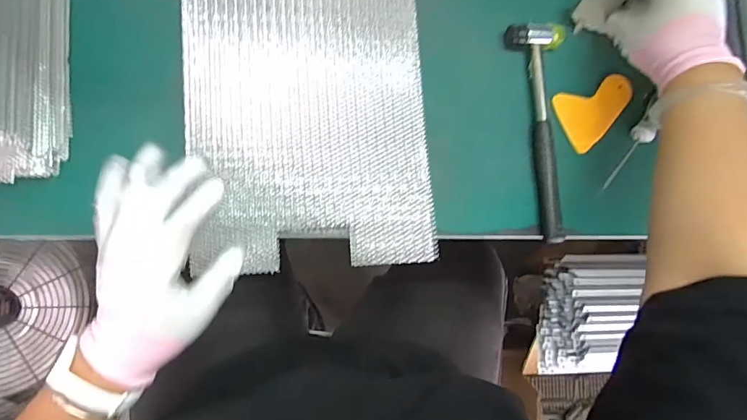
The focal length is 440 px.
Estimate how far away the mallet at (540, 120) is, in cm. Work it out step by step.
Edge pixels: (549, 24), (546, 242)
True size ≈ 24.0 cm
Size in pixels = √((549 − 546)² + (242 − 24)²) = 218 px
Depth = focal length × true size / size in pixels = 440 × 24.0 / 218 = 48.4 cm
